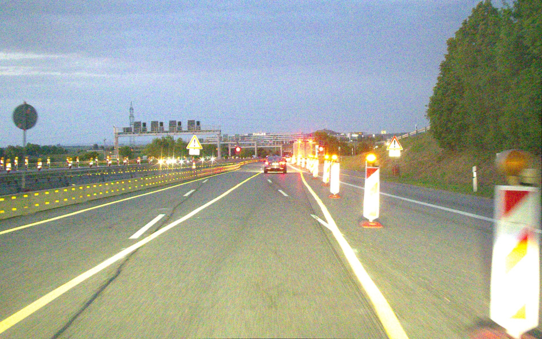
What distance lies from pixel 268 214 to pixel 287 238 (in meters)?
6.87

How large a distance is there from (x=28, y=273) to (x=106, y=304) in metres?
2.74

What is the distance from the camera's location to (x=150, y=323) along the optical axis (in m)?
8.60

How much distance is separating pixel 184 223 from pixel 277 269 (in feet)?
26.3

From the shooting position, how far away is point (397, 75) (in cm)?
2021

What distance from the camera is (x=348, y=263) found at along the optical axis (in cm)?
1329

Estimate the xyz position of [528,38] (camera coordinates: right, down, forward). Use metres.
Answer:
(13.30, -6.49, 49.68)

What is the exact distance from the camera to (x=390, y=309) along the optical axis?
373 inches

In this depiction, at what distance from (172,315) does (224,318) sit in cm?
54

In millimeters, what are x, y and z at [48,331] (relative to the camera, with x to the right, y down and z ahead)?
(-1874, 1397, 8237)

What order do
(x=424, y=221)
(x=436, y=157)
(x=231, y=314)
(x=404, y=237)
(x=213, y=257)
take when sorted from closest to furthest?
(x=231, y=314)
(x=213, y=257)
(x=404, y=237)
(x=424, y=221)
(x=436, y=157)

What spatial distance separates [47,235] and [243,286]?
750cm

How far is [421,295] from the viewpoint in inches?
414

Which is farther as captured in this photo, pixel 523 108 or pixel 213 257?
pixel 523 108

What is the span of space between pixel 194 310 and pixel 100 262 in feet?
14.4

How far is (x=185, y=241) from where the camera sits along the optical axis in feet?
54.8

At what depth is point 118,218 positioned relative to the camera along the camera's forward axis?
73.0 ft

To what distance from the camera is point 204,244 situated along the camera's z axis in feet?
52.8

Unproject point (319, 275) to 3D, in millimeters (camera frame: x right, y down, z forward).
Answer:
(629, 1358, 12122)

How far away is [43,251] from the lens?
14.8 meters

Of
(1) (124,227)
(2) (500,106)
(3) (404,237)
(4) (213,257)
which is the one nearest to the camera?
(4) (213,257)

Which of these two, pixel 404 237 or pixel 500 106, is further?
pixel 500 106

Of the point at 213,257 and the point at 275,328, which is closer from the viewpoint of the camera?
the point at 275,328
